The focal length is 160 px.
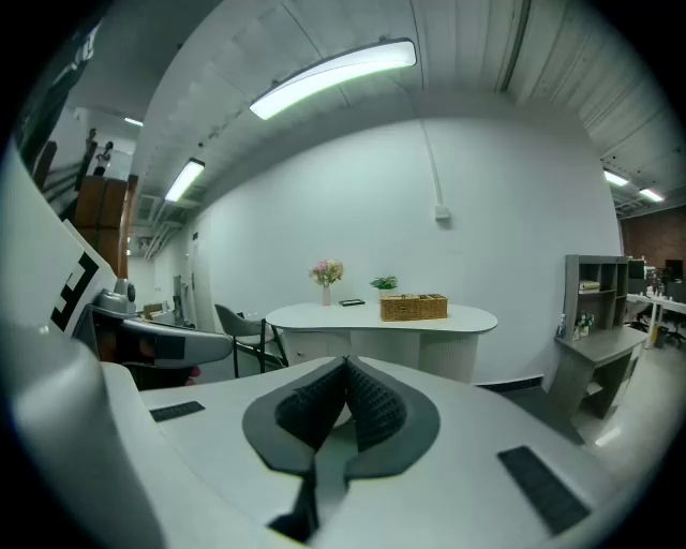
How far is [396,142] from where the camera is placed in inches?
42.82

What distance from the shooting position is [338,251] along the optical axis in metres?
1.34

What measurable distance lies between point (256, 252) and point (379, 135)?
1.76m

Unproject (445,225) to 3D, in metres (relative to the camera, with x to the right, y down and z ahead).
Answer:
(0.692, -0.354, 1.008)

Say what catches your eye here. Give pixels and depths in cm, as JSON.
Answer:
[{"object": "white curved table", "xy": [472, 320], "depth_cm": 62.7}, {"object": "small plant", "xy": [385, 282], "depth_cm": 107.0}, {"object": "woven wicker basket box", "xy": [413, 307], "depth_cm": 71.5}]

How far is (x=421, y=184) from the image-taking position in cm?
104.8

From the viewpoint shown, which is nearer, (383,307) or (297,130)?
(383,307)

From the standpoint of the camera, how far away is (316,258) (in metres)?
1.43

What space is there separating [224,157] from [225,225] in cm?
108.4

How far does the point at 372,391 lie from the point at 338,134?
6.165 ft

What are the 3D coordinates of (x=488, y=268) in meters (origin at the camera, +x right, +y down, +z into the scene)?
(0.972, -0.053, 0.906)

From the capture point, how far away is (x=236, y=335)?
4.182ft

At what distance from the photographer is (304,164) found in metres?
1.44

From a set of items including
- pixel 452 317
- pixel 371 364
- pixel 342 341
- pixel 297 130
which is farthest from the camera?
pixel 297 130

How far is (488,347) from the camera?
90.2 centimetres

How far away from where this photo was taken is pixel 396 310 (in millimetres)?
728

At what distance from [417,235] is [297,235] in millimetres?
1069

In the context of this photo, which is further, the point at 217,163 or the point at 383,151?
the point at 217,163
